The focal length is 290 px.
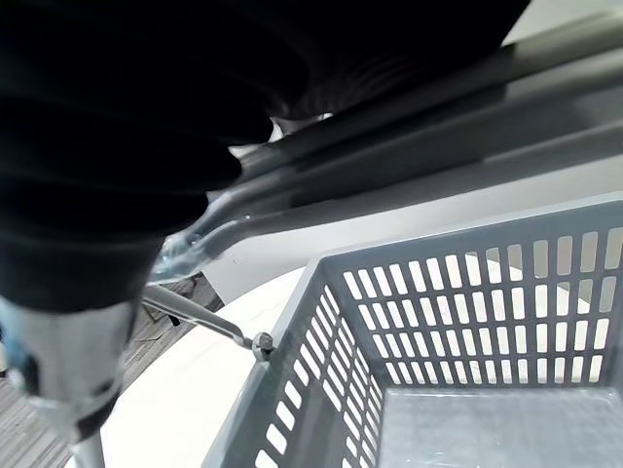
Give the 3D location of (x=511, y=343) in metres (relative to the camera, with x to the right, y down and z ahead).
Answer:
(0.174, 0.082, 0.246)

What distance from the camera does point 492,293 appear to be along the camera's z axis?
0.231m

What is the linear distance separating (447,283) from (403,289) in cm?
3.7

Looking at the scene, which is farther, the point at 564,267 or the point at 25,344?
the point at 564,267

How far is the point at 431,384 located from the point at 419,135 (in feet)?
0.998

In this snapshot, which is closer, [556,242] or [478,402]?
[556,242]

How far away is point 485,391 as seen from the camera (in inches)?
10.74

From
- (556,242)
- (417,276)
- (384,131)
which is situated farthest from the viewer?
(417,276)

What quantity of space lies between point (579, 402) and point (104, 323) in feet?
1.126

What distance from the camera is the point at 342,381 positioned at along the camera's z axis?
0.243 meters

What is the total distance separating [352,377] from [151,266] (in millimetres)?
237

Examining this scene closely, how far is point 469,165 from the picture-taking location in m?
0.054

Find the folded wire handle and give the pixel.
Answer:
(200, 314)

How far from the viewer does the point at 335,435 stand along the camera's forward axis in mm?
216

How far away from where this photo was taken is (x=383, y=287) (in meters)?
0.262

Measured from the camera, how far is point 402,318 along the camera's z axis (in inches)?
10.53

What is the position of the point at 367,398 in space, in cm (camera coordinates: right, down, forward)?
(5.8, 14.0, 26.9)

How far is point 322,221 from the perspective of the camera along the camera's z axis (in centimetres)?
6.9
